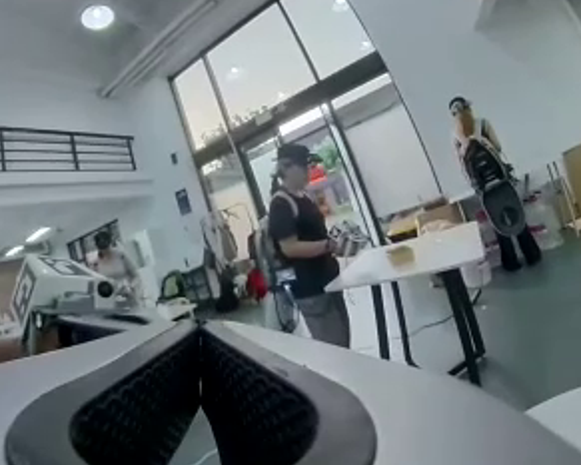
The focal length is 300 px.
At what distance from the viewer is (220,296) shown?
4560mm

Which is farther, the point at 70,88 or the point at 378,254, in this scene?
the point at 70,88

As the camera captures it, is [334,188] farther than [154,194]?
No

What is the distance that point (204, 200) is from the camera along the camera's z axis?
5123 mm

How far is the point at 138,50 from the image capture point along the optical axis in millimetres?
4504

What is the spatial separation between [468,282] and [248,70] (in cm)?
423.3

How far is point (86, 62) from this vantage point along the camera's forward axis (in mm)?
4450

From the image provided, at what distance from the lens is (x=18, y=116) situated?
3440 mm

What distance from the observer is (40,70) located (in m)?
3.657

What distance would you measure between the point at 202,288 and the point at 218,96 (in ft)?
10.778

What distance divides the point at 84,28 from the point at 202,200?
409.0 cm

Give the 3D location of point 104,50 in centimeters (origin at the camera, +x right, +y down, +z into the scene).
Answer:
(-367.8, -372.4, 467.2)

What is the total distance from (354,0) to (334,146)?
207.0 cm

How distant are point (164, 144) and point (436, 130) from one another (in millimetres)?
4445

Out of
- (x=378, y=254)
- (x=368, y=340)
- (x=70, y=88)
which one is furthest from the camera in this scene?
(x=70, y=88)

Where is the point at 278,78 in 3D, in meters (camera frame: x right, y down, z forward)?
(-0.097, -2.375, 4.379)

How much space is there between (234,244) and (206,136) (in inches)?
78.62

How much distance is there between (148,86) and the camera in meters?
5.110

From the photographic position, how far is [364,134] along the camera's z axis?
4153mm

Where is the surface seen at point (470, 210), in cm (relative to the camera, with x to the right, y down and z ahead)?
(189.1, -17.5, 314.6)

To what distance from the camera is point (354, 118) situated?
4.154 metres

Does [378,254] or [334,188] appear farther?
[334,188]

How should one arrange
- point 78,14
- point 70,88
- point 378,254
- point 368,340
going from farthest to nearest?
point 70,88, point 78,14, point 368,340, point 378,254
